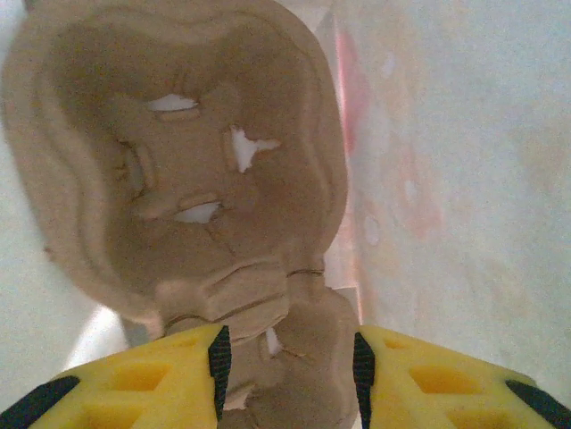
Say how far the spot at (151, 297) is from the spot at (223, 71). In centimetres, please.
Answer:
Approx. 10.3 cm.
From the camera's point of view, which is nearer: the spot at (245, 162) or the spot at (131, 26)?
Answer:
The spot at (131, 26).
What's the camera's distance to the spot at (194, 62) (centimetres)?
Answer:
Approx. 14.5 cm.
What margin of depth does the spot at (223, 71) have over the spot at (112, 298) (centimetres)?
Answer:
Approx. 3.2 cm.
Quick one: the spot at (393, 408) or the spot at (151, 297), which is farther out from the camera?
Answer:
The spot at (151, 297).
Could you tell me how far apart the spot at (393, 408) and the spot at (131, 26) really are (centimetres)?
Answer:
Approx. 13.5 cm.
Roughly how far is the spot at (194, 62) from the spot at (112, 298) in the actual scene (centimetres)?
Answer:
Approx. 10.0 cm.
